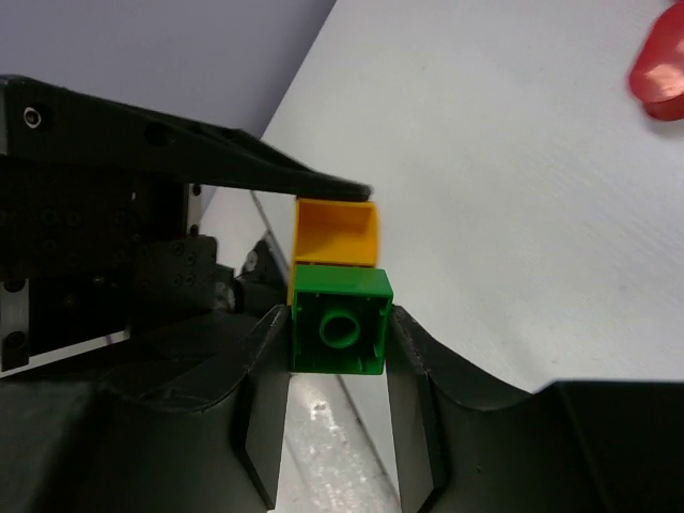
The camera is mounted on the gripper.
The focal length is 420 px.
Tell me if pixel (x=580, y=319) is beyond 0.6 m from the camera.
nope
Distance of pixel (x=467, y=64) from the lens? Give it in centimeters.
39
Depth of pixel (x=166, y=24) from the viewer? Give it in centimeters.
54
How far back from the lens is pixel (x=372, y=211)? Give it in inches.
6
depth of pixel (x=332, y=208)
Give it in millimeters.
160
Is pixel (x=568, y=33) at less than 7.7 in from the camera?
nope
